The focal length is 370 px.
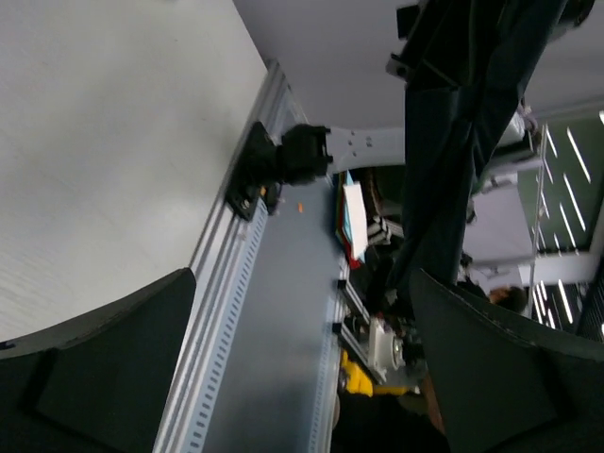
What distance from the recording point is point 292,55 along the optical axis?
0.788 m

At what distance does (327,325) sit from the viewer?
88.8 centimetres

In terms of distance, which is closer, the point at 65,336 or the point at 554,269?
the point at 65,336

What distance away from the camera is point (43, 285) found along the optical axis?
1.040 feet

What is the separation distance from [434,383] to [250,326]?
0.496 metres

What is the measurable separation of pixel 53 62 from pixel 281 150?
1.056ft

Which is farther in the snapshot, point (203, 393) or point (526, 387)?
point (203, 393)

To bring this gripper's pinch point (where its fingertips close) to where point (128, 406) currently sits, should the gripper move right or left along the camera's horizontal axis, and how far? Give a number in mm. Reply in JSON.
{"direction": "left", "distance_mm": 44}

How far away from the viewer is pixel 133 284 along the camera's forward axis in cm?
40.2

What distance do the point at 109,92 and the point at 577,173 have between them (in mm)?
4651

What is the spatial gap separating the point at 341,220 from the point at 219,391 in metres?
0.606

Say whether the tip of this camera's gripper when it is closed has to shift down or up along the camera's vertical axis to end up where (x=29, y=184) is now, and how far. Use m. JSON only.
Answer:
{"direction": "up", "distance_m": 0.058}

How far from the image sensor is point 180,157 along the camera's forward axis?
49.2 centimetres

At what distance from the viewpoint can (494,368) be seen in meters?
0.084

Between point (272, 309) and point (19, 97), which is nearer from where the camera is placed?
point (19, 97)

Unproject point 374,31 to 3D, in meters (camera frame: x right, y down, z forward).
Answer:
(0.139, -0.396, 0.724)

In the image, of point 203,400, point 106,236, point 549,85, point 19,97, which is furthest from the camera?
point 549,85

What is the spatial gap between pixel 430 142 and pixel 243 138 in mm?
511

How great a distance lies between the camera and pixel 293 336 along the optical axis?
28.49 inches

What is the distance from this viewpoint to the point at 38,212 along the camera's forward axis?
319 millimetres

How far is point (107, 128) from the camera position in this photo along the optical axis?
393 millimetres

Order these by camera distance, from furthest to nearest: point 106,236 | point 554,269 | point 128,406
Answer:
point 554,269 > point 106,236 > point 128,406

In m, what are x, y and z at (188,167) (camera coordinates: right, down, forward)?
(-0.157, -0.088, 0.504)

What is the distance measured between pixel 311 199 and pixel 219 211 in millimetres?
366

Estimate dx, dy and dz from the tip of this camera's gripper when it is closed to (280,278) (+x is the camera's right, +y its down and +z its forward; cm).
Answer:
(-4.1, 7.1, 55.3)

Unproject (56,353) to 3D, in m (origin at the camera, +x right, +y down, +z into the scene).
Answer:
(-0.046, 0.023, 0.068)

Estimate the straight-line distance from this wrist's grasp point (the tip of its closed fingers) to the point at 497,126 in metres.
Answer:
0.115
